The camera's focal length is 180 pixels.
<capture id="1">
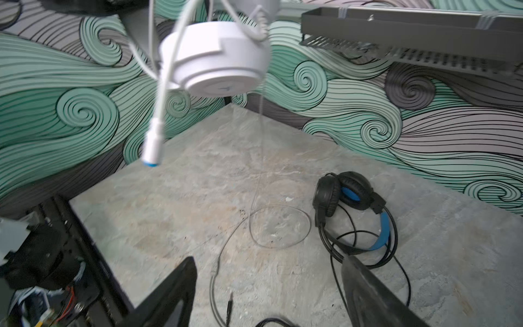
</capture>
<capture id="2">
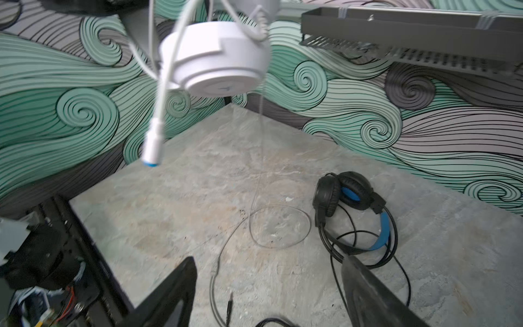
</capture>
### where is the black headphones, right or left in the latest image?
right

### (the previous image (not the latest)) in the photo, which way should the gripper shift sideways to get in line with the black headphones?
right

